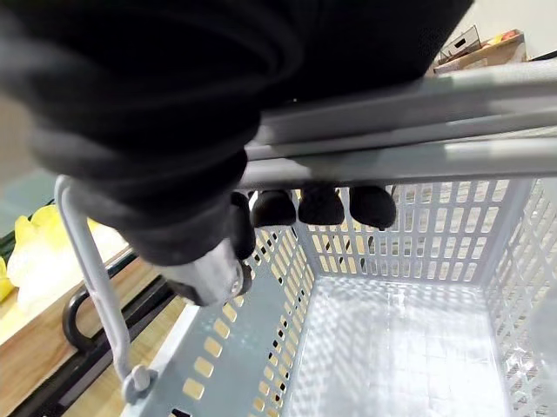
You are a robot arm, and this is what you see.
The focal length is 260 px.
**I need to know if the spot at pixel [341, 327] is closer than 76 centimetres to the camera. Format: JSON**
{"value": true}

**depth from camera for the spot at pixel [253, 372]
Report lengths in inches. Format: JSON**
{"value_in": 9.1}

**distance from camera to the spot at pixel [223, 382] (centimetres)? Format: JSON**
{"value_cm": 19.4}

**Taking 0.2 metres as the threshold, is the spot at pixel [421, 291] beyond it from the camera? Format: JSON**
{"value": true}

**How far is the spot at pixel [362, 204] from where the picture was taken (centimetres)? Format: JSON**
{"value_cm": 11.1}

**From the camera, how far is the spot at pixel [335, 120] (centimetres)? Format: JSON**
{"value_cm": 8.3}

